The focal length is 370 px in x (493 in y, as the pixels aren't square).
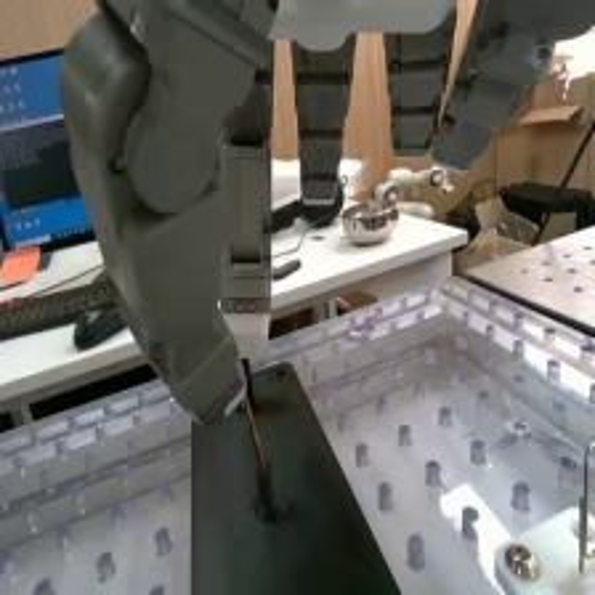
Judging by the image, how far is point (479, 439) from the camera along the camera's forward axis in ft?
0.587

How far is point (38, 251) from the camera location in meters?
0.837

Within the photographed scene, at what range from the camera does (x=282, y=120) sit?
2.329 metres

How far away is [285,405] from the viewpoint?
0.213 m

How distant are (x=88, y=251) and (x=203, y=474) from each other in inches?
48.62

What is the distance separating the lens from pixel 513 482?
0.156 metres

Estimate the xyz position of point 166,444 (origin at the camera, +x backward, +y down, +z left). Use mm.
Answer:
(-222, 69, 83)

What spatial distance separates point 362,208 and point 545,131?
2.625 m

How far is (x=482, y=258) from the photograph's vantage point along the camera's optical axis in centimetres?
199.2

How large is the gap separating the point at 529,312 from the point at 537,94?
125.67 inches

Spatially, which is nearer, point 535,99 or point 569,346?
point 569,346

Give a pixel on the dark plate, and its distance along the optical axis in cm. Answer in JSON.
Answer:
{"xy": [312, 537], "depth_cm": 14.0}

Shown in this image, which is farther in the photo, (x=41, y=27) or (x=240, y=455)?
(x=41, y=27)

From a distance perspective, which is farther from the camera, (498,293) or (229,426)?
(498,293)

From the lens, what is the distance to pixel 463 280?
33.3cm

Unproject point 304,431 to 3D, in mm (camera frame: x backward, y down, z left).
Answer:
(-191, 53, -1)

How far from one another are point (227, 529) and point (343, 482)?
5.2 centimetres

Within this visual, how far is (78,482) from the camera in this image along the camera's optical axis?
0.687 ft
